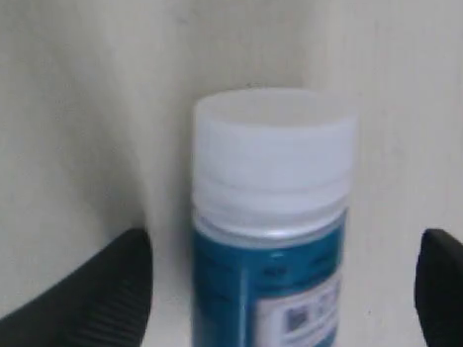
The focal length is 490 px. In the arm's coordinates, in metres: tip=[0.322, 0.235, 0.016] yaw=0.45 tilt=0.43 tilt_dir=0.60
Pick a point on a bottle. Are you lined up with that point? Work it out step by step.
Bottle: at (272, 232)
Spot straight below the gripper: (289, 261)
Gap right in the image ≈ -0.011 m
Gap up in the image ≈ 0.017 m
Image right, in the arm's axes = (cos(yaw), sin(yaw)) = (cos(0.45), sin(0.45)) = (0.900, 0.435)
Image up, in the arm's axes = (-sin(yaw), cos(yaw)) = (-0.435, 0.900)
Move = gap right × image right + gap up × image up = -0.011 × (0.900, 0.435) + 0.017 × (-0.435, 0.900) = (-0.017, 0.011) m
Target = tip + move = (0.322, 0.235) + (-0.017, 0.011) = (0.305, 0.246) m
Length of the move = √((-0.017)² + 0.011²) = 0.02025 m
Lined up (within 0.02 m)? 0.02025 ≥ 0.02, so no
